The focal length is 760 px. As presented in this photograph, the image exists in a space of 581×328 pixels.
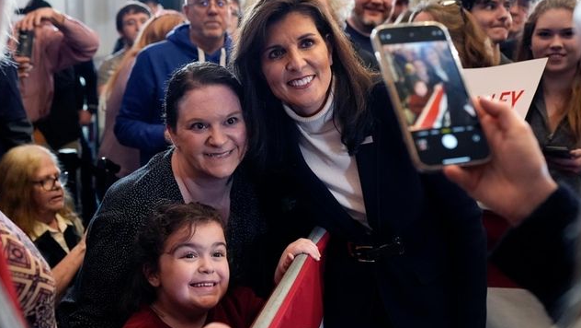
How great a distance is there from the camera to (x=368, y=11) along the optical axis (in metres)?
4.40

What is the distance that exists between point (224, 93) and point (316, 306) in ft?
2.34

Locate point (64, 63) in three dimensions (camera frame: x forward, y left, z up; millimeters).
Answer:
(4846, 1436, 640)

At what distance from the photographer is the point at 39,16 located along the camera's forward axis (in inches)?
179

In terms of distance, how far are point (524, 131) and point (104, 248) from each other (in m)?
1.41

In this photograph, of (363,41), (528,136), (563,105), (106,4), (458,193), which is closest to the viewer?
(528,136)

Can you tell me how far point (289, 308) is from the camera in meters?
1.71

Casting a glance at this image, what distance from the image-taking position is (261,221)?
94.9 inches

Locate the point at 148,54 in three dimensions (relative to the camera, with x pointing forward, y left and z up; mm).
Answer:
(3817, 712, 546)

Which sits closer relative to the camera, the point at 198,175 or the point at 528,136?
the point at 528,136

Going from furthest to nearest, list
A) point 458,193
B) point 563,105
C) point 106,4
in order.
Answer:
point 106,4 → point 563,105 → point 458,193

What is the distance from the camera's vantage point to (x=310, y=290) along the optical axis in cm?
205

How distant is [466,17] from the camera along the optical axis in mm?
3372

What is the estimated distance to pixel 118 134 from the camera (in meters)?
3.78

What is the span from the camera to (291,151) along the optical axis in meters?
2.32

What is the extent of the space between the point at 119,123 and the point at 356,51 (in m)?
1.59

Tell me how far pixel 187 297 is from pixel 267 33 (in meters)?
0.83

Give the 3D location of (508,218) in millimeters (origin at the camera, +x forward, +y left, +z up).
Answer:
(1240, -357, -89)

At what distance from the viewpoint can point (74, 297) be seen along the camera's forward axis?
233cm

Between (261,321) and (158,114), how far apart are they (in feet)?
7.69

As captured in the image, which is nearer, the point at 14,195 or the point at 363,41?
the point at 14,195

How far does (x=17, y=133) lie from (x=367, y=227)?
2.01 m

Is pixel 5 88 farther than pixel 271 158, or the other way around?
pixel 5 88
